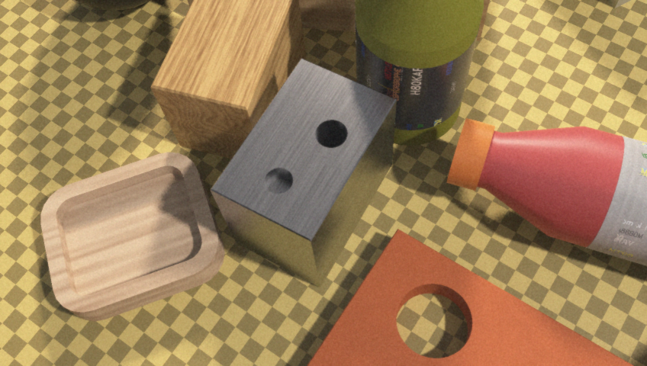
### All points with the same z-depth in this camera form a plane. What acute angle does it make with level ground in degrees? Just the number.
26

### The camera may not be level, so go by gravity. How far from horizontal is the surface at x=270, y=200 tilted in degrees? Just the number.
0

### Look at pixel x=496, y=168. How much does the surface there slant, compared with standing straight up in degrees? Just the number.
45

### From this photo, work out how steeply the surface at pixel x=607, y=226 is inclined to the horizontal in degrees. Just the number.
60

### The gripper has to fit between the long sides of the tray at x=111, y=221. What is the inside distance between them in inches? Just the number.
2.0

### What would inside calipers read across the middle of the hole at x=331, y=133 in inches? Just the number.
0.5

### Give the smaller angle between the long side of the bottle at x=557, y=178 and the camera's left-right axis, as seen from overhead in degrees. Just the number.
20

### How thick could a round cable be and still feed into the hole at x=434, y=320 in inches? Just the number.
1.2

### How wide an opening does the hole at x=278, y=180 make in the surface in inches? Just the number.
0.4

